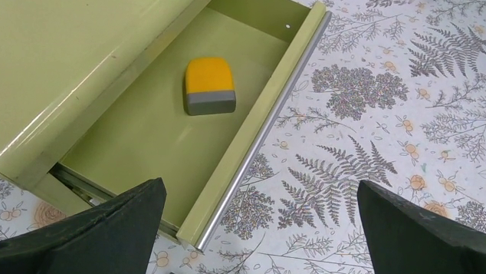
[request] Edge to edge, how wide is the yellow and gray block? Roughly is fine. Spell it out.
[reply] Four centimetres
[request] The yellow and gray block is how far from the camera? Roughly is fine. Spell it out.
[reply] Twenty-nine centimetres
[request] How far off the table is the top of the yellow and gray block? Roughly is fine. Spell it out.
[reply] Ten centimetres
